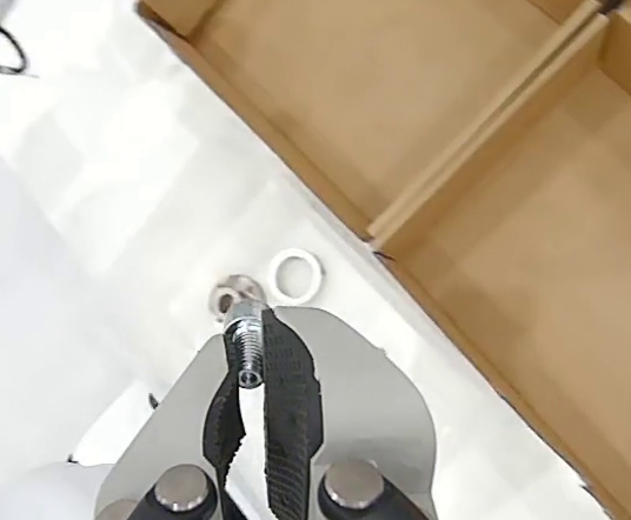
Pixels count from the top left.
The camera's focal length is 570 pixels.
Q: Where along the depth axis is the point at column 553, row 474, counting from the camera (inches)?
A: Around 16.1 in.
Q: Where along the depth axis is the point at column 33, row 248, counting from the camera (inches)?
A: Around 59.5 in.
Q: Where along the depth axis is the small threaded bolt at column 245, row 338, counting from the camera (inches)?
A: Around 4.9 in.
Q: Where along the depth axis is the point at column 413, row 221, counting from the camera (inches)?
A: Around 16.6 in.
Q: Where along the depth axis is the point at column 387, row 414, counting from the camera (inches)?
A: Around 3.8 in.
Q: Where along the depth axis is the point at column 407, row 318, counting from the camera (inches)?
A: Around 18.4 in.
